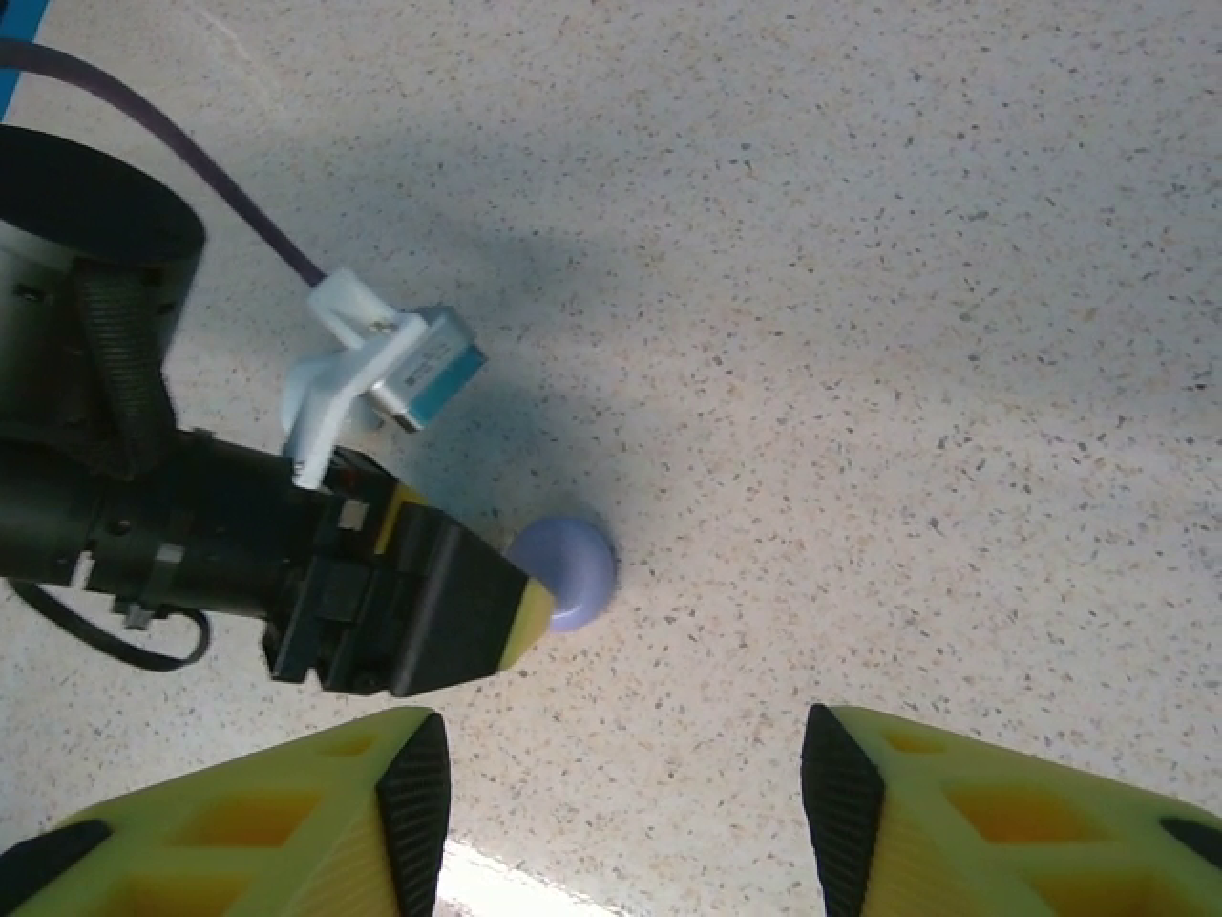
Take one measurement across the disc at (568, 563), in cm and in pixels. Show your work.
Physical size ≈ 4.7 cm
Edges: (540, 519), (599, 613)
Size in the image = √((599 − 540)² + (613 − 519)²) = 111 px
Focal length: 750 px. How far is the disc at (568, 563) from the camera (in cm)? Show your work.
Distance from the camera = focal length × physical size ÷ size in the image = 750 × 4.7 ÷ 111 = 31.8 cm
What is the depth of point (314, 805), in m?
0.07
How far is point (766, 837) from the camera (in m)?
0.28
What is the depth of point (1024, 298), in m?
0.29
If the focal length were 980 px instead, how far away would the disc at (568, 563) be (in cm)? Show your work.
Distance from the camera = focal length × physical size ÷ size in the image = 980 × 4.7 ÷ 111 = 41.5 cm
